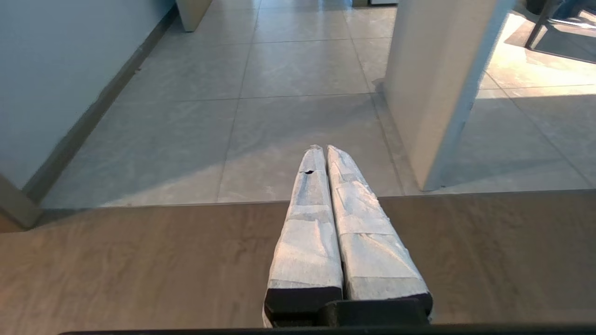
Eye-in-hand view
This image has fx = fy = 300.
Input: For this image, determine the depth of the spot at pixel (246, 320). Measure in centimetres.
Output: Approx. 70.8 cm.
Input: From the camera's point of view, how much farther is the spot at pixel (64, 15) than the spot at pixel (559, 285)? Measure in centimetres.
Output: Approx. 38.4 cm.
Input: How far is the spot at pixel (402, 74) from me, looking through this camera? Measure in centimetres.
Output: Approx. 108.6 cm.
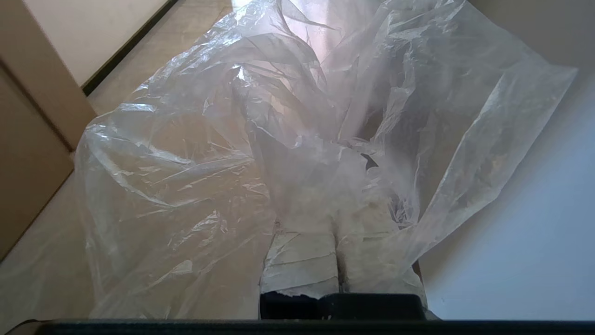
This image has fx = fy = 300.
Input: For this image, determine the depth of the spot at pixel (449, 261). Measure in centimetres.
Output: Approx. 52.3 cm.
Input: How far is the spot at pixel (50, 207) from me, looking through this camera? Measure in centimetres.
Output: Approx. 90.2 cm.
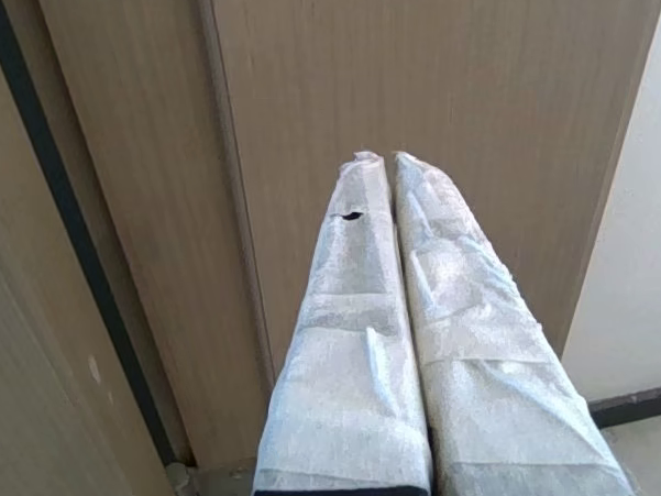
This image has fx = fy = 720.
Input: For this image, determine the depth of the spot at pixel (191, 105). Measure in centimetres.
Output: Approx. 34.1 cm.
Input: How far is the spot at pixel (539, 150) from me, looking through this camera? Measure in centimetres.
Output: Approx. 36.1 cm.
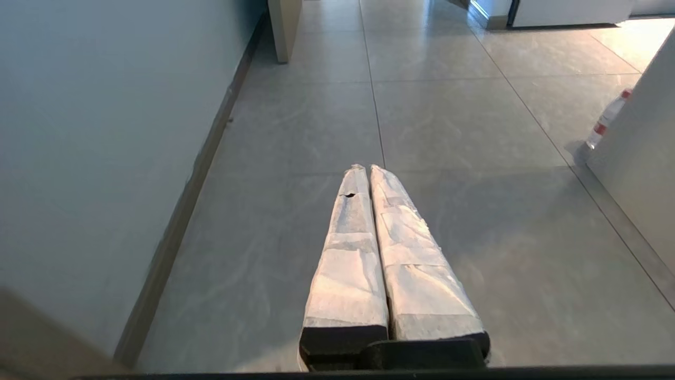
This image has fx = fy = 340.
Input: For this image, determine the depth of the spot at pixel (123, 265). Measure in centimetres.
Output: Approx. 70.4 cm.
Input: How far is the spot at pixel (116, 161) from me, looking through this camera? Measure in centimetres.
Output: Approx. 68.7 cm.
